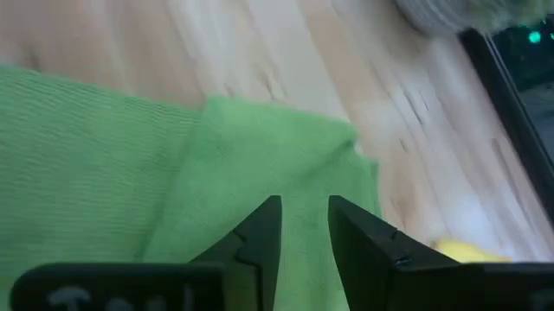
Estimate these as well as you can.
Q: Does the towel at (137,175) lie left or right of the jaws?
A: left
